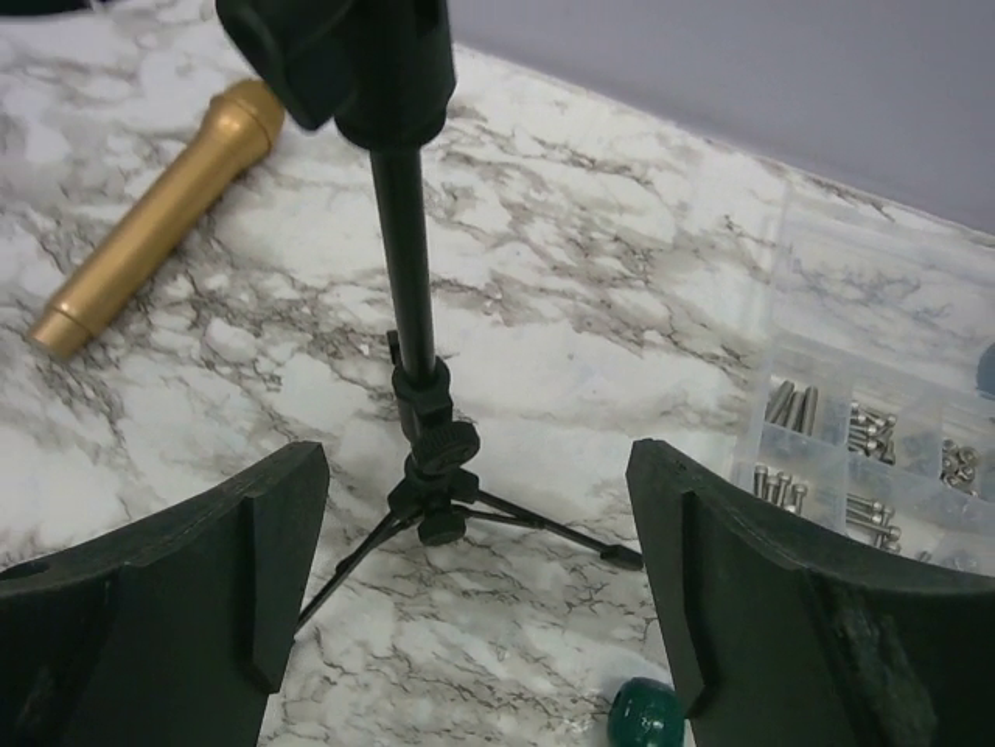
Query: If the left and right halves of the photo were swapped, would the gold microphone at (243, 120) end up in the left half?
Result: no
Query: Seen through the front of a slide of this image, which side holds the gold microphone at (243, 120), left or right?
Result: left
